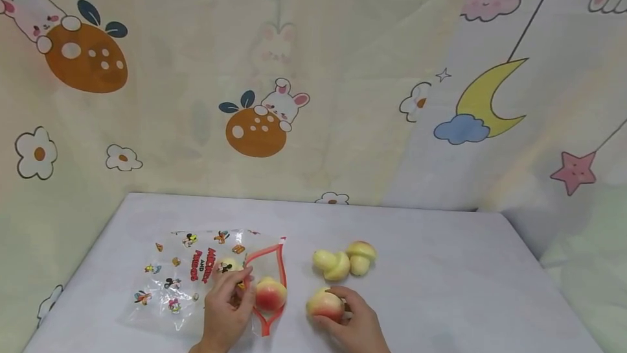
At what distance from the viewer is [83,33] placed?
18.79 inches

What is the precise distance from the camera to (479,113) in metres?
0.66

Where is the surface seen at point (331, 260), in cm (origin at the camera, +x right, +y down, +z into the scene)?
(3.5, 18.4, 59.4)

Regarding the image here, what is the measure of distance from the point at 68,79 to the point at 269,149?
403mm

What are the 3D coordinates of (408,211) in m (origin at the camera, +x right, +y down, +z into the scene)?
(0.253, 0.106, 0.851)

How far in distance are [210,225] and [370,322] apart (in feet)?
1.38

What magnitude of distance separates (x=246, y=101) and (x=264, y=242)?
1.033ft

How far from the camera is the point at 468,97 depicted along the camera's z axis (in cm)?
64.2

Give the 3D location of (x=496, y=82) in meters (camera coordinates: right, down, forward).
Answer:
(0.334, -0.191, 0.625)

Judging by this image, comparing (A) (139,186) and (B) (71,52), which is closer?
(B) (71,52)

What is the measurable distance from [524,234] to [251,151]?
698 mm

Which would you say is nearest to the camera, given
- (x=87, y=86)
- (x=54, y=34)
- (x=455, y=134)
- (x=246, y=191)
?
(x=54, y=34)

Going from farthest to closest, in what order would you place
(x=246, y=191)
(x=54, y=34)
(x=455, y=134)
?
(x=246, y=191) → (x=455, y=134) → (x=54, y=34)

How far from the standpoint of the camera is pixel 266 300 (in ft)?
1.65

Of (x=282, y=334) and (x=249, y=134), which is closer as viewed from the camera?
(x=282, y=334)

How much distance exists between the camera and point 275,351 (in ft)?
1.59

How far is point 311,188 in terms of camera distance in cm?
77.8

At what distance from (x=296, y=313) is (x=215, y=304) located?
186mm

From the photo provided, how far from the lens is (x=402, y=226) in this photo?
76.9 cm

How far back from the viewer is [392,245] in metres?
0.70

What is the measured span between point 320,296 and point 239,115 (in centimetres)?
42.6

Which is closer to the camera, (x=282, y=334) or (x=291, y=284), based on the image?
(x=282, y=334)

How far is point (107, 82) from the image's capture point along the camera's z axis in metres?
0.54
